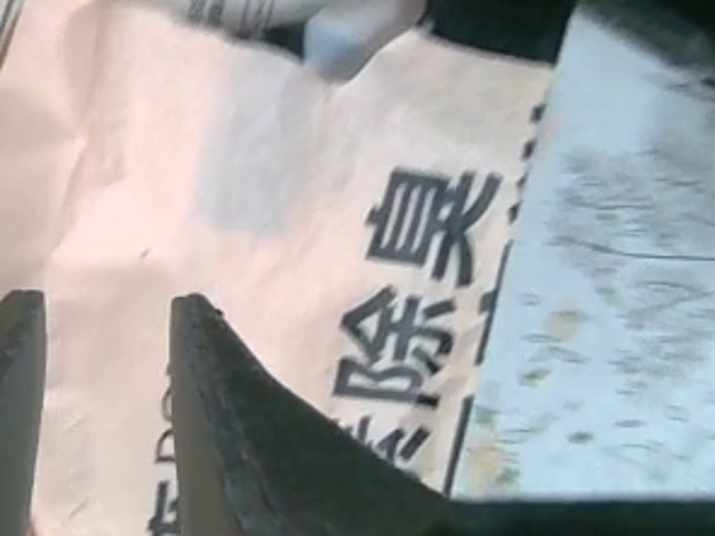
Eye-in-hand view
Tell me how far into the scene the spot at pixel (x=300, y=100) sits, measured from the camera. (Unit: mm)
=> 207 mm.
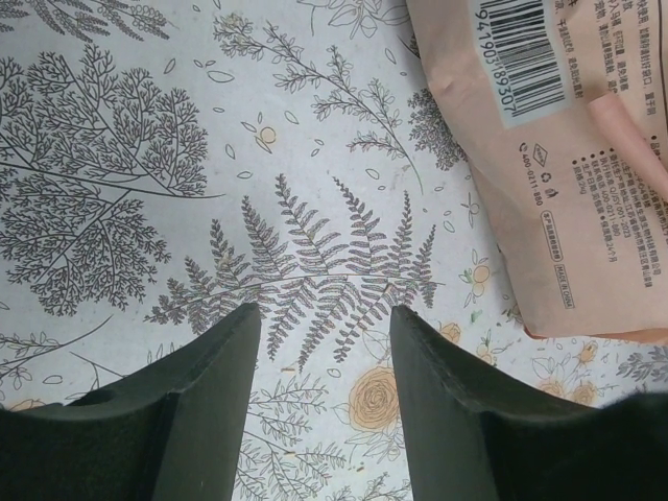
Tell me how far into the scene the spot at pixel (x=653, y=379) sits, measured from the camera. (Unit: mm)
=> 384 mm.
